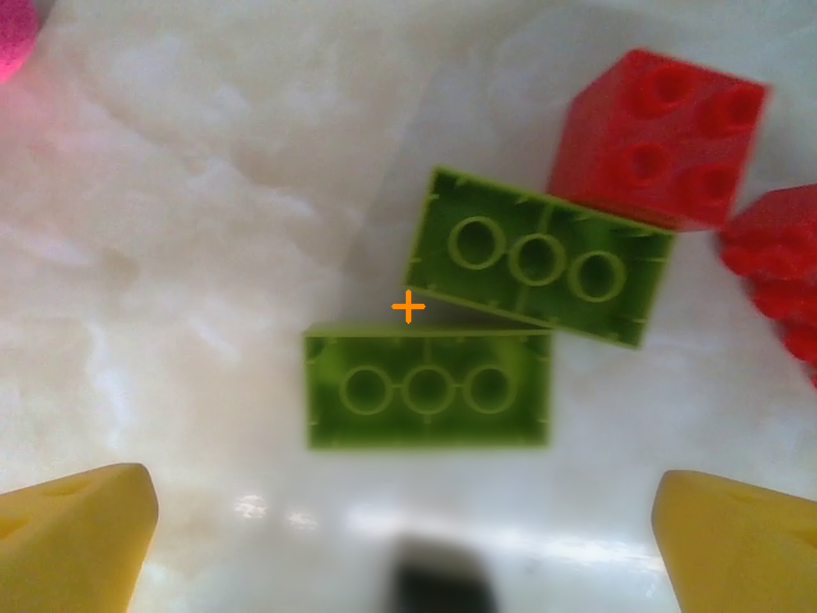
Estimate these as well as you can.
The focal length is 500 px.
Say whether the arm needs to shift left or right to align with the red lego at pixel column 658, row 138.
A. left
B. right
B

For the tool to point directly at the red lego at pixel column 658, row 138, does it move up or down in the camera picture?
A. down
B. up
B

